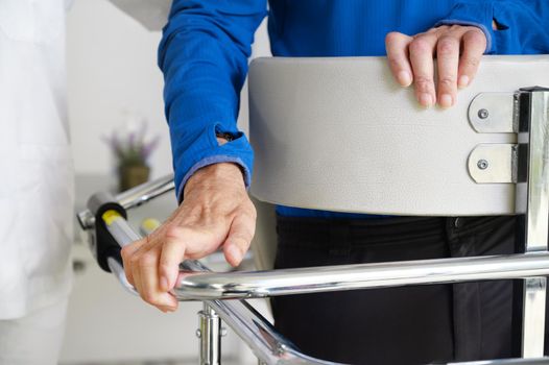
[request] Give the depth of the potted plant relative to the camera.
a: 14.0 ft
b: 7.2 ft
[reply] a: 14.0 ft
